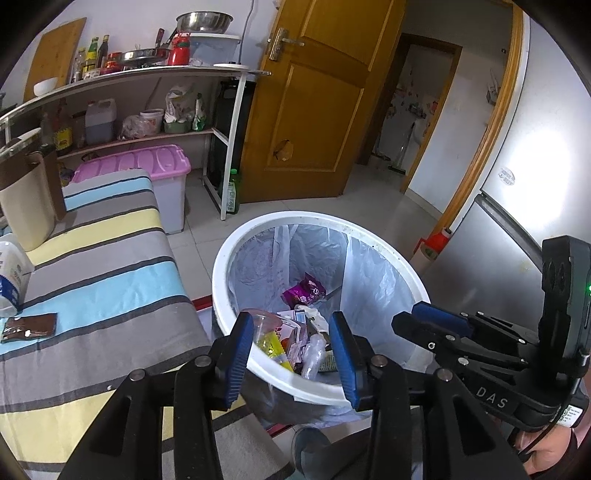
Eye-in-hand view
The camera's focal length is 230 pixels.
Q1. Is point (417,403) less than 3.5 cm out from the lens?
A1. no

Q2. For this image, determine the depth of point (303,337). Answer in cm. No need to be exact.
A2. 28 cm

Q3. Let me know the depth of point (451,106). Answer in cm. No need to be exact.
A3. 144 cm

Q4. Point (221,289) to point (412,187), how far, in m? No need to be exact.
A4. 2.58 m

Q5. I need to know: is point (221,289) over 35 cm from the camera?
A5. no

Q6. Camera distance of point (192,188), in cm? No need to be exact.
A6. 126 cm

